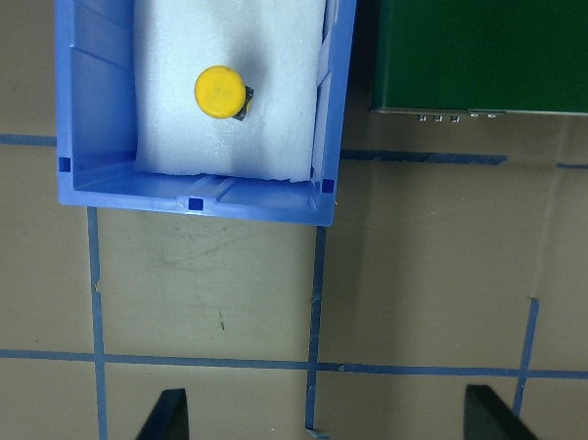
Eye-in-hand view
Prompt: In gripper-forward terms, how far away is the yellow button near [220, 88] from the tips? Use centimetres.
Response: around 19.5 cm

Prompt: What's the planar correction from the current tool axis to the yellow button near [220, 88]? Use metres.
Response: 0.064 m left, 0.147 m up

